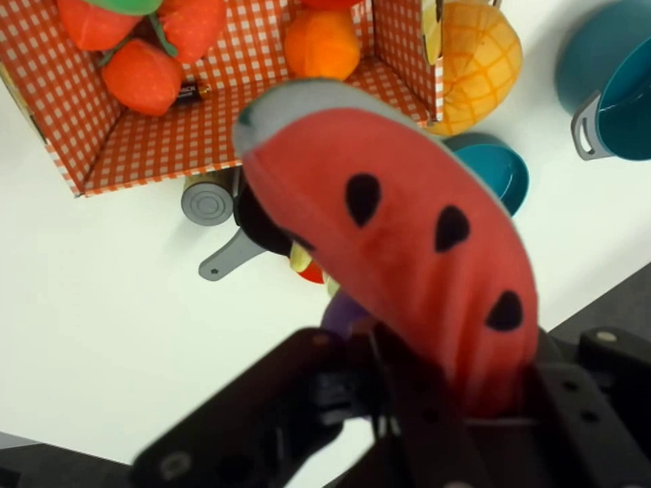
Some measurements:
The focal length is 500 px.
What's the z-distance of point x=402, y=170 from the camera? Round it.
The depth is 12 cm.
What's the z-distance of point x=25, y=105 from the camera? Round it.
The depth is 30 cm.
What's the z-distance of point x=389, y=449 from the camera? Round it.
The depth is 9 cm.
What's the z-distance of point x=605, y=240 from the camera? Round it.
The depth is 58 cm.
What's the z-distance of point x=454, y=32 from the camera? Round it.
The depth is 35 cm.
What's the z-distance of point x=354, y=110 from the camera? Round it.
The depth is 12 cm.
